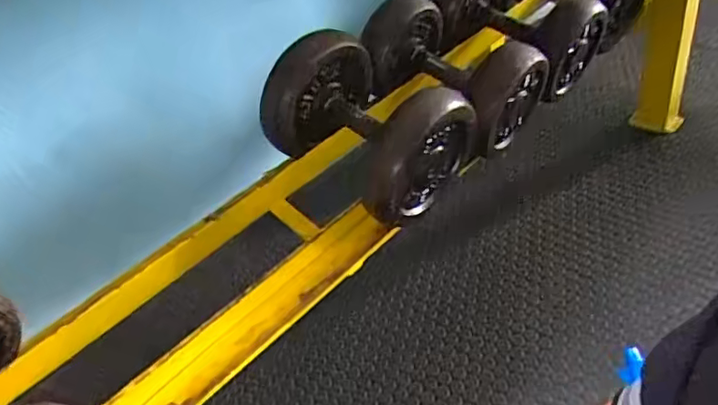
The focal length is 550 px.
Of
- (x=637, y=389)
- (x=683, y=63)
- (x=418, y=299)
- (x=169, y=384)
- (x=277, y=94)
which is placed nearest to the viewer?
(x=637, y=389)

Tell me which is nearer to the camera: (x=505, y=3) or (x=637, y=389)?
(x=637, y=389)

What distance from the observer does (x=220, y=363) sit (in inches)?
24.29

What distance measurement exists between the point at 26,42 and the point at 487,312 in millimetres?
744

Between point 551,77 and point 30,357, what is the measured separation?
2.431ft

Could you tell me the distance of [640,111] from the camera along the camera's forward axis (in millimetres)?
1097

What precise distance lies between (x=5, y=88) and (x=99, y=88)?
0.379ft

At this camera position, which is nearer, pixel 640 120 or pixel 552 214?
pixel 552 214

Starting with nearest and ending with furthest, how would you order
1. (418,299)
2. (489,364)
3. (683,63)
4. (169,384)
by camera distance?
(169,384) → (489,364) → (418,299) → (683,63)

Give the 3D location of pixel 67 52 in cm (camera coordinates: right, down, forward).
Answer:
(-37.7, -19.4, 71.6)

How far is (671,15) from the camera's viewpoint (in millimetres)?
1007

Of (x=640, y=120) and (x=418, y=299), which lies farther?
(x=640, y=120)

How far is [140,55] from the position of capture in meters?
0.747

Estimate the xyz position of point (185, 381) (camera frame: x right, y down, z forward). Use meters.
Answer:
(-0.188, 0.194, 0.599)

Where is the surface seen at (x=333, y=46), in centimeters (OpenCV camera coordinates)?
(-3.3, -19.7, 70.1)

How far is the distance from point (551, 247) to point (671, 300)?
0.195m

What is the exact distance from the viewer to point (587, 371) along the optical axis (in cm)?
75.9

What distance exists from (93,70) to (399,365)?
602 mm

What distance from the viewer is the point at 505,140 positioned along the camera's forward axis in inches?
31.36

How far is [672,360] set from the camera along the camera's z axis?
27.0 cm

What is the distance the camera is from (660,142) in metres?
1.099

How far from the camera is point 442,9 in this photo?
0.817 m

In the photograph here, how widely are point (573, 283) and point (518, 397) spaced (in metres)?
0.220
